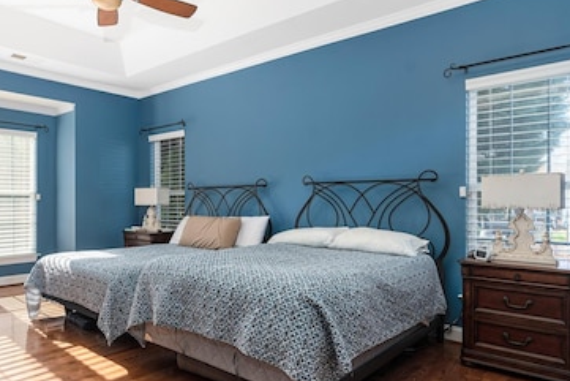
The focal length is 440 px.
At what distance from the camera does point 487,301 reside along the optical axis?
9.99 ft

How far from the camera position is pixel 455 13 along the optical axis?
379 centimetres

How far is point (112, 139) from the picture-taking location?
6018 millimetres

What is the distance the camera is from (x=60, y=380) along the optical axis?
2.56m

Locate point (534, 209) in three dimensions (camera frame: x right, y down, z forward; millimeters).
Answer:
(1594, 131, 3143)

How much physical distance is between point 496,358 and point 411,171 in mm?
1550

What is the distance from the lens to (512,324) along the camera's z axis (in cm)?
296

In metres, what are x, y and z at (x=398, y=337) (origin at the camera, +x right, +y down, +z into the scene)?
(0.70, 0.94, 2.93)

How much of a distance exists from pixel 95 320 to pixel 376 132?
290 centimetres

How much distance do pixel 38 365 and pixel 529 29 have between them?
4160 mm

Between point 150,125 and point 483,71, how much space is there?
426 cm

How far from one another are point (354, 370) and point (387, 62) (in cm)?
272

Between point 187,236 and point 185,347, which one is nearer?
point 185,347

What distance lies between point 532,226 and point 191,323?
2.31 meters

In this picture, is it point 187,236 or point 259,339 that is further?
point 187,236

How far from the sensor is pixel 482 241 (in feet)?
11.8

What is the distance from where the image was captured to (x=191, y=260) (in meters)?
2.88

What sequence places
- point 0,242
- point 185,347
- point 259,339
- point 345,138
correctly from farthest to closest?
point 0,242
point 345,138
point 185,347
point 259,339

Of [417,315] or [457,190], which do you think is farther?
[457,190]

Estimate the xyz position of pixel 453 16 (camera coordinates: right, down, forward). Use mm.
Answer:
(1307, -1373, 3791)

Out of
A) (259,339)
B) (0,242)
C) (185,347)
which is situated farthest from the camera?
(0,242)

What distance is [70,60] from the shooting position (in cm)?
490

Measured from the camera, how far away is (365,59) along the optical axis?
4216 millimetres
